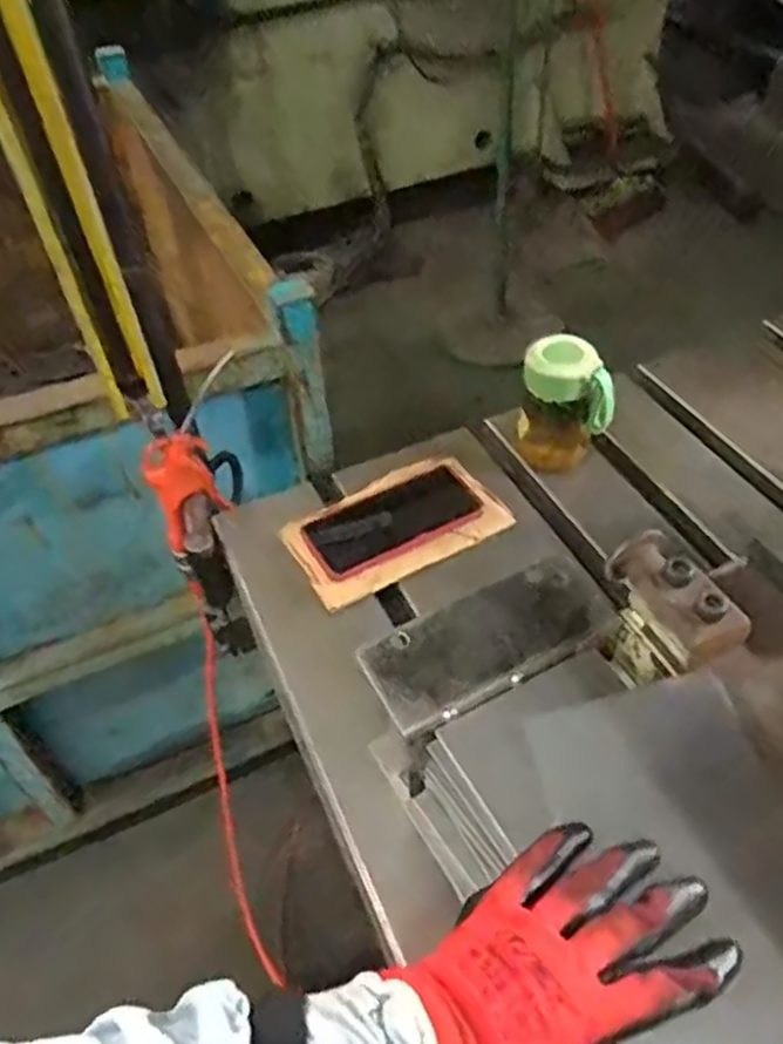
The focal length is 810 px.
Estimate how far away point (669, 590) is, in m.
0.49
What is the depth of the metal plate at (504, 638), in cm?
53.4
